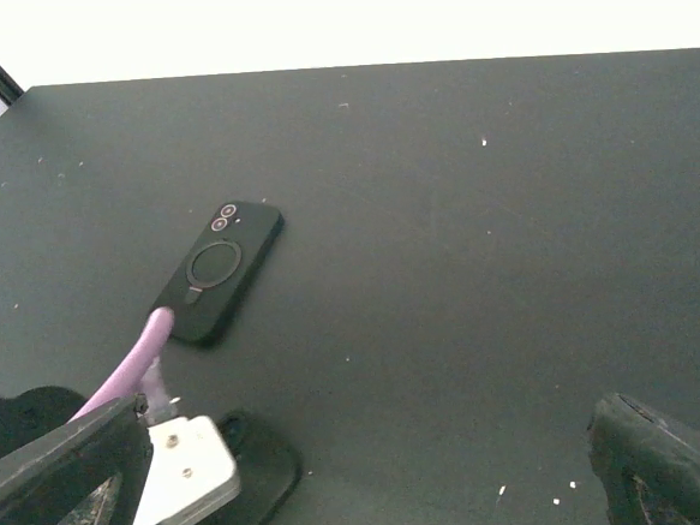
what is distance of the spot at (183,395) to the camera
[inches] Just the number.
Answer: 15
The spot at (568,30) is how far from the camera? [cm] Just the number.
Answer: 48
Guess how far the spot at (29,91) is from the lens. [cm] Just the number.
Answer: 81
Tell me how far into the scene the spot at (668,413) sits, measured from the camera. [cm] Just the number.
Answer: 28
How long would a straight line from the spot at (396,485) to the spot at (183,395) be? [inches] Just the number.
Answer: 7
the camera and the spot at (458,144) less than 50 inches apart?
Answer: yes
